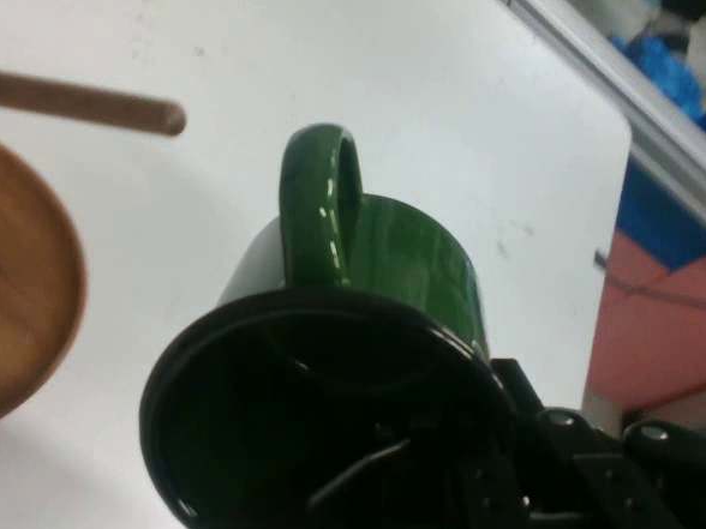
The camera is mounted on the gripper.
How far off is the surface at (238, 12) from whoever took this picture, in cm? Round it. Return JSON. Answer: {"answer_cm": 47}
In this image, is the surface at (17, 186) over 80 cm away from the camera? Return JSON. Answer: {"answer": false}
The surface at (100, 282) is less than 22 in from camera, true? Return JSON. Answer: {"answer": true}
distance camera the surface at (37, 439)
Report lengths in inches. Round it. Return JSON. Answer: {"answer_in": 12}
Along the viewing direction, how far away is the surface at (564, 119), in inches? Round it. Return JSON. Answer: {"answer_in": 25}
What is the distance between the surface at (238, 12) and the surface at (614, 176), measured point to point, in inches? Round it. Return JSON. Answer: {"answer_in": 14}
